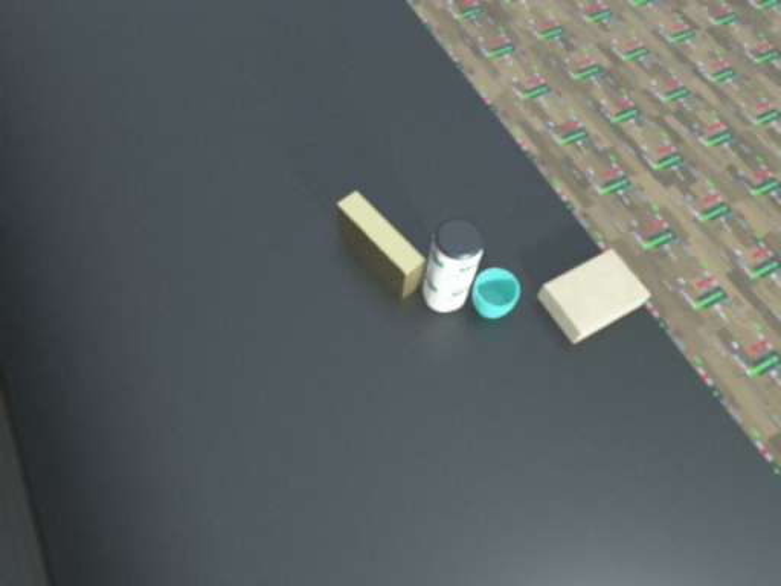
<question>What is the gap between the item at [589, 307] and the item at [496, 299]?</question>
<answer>36 mm</answer>
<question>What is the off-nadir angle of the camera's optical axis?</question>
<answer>27 deg</answer>
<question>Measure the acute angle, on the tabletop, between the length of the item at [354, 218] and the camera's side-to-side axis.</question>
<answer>49 deg</answer>
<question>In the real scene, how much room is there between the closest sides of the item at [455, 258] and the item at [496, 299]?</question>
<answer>7 mm</answer>
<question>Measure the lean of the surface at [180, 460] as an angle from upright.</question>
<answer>90 deg</answer>
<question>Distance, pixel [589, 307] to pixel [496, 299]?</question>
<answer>111 mm</answer>
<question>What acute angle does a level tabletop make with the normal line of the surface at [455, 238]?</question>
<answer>90 deg</answer>
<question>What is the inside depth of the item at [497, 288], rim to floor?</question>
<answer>40 mm</answer>
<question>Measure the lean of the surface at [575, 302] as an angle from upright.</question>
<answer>90 deg</answer>
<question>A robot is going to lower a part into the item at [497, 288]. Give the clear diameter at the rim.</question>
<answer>49 mm</answer>
